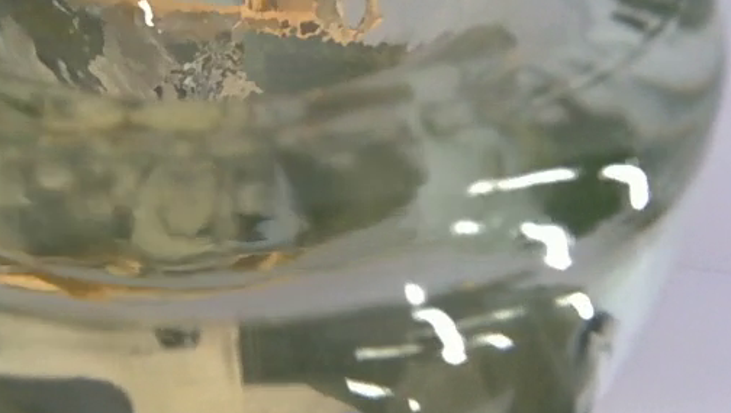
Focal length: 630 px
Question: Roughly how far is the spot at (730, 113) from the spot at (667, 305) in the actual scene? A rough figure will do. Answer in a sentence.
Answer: The estimated distance from the spot at (667, 305) to the spot at (730, 113) is 34 centimetres.

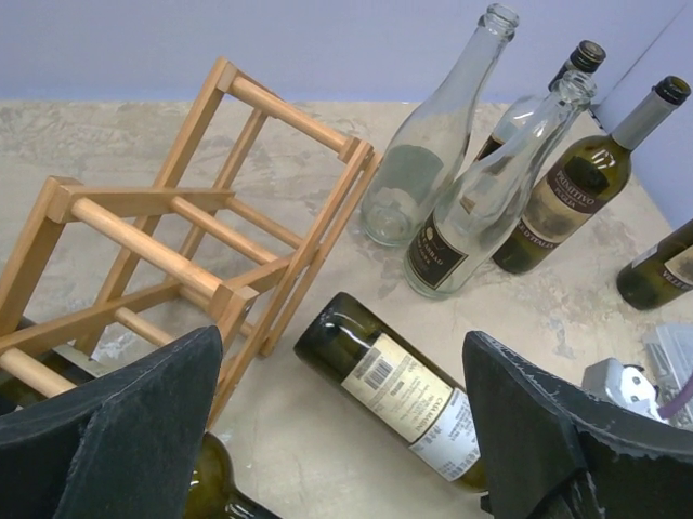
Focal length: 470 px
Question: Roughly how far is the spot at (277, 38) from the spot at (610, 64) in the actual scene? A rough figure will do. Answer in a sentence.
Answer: The estimated distance from the spot at (610, 64) to the spot at (277, 38) is 63 centimetres.

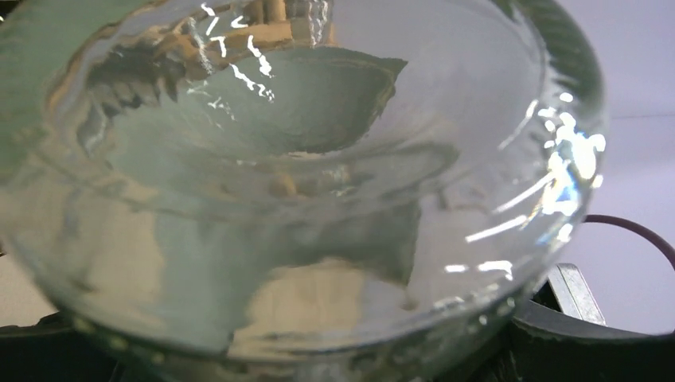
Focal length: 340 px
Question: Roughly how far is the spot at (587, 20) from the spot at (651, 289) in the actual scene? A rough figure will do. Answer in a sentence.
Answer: The estimated distance from the spot at (651, 289) to the spot at (587, 20) is 59 centimetres.

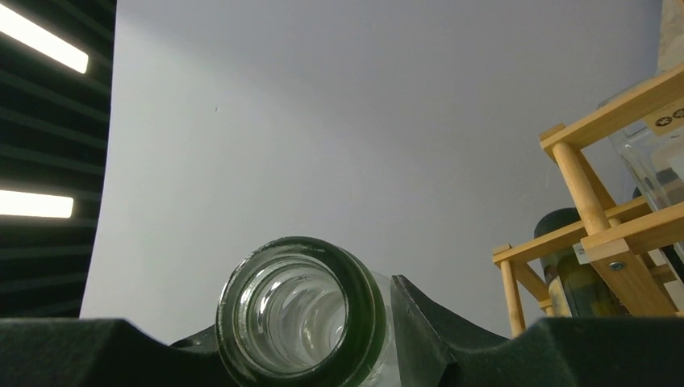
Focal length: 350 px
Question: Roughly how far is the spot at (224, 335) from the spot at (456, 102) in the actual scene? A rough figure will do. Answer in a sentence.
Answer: The estimated distance from the spot at (456, 102) to the spot at (224, 335) is 57 centimetres.

